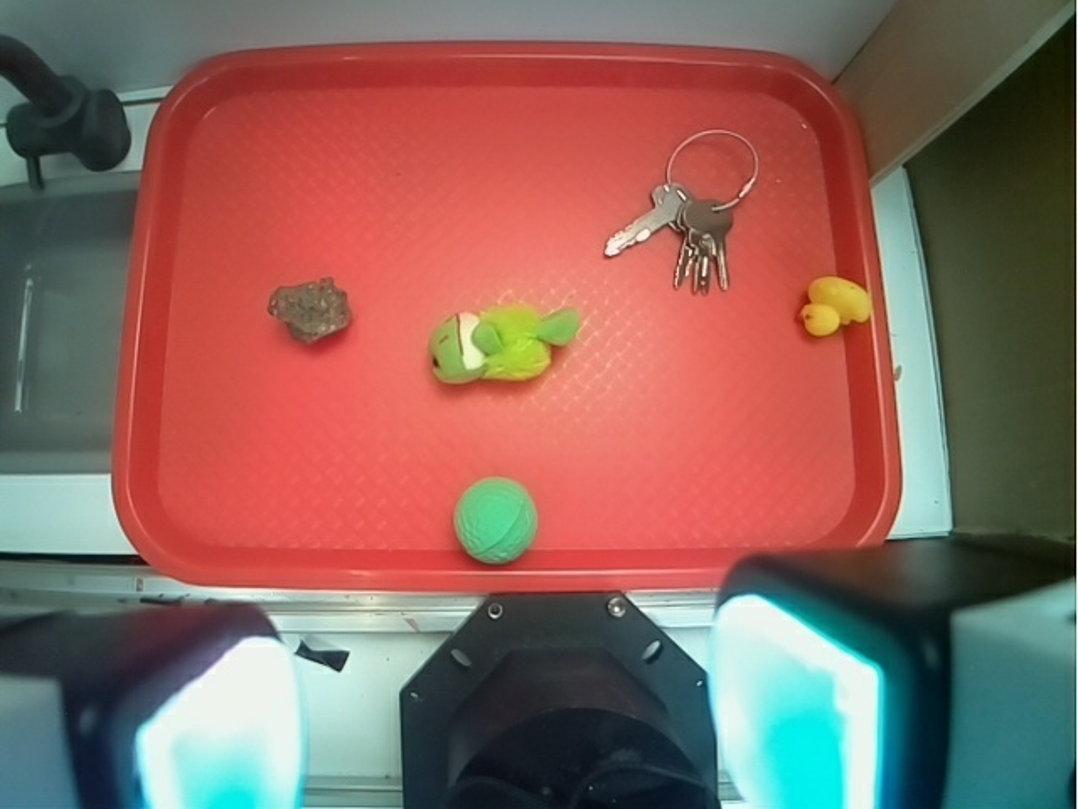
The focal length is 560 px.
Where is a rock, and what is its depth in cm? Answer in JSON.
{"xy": [309, 309], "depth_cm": 27.3}
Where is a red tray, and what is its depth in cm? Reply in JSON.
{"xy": [187, 506], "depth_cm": 28.0}
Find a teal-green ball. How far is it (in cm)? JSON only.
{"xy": [494, 519], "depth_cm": 25.7}
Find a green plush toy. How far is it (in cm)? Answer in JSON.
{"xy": [497, 342], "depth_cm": 26.3}
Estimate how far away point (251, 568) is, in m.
0.266
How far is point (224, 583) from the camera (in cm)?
26.5
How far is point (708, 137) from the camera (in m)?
0.320
